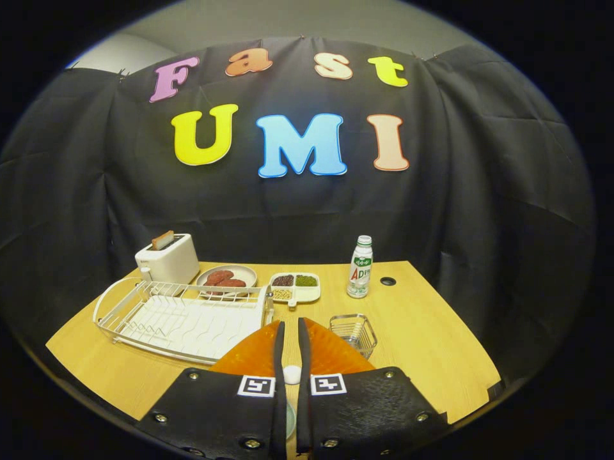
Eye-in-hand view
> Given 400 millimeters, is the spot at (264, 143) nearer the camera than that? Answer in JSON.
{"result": false}
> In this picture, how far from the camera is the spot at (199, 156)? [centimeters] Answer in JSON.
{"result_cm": 73.8}
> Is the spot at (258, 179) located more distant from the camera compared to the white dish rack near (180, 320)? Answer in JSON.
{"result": true}
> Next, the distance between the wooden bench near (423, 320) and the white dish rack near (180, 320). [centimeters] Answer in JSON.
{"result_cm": 62.3}
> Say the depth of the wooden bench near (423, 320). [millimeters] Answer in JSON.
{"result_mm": 430}
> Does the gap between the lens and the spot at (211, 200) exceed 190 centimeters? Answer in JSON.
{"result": false}
